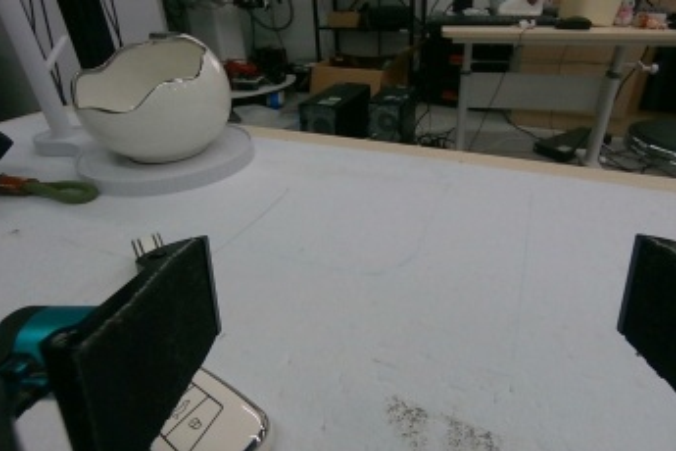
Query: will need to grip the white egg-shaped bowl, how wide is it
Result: Close to 0.127 m.
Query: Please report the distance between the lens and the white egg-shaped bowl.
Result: Around 0.347 m.
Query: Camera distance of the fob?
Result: Close to 0.162 m.
